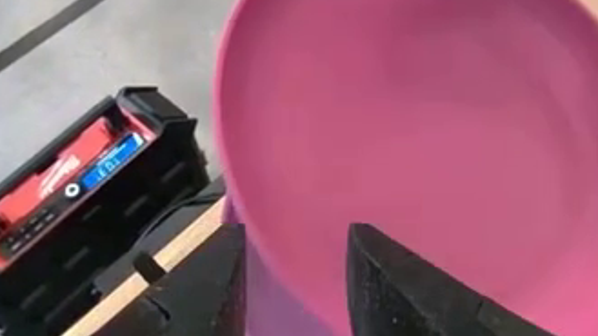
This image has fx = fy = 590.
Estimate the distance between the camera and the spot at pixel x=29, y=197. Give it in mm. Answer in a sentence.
The camera is 1054 mm from the spot at pixel x=29, y=197.
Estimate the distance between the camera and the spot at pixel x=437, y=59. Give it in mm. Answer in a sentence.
The camera is 271 mm from the spot at pixel x=437, y=59.
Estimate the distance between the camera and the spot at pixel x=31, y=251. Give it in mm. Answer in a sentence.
The camera is 1022 mm from the spot at pixel x=31, y=251.
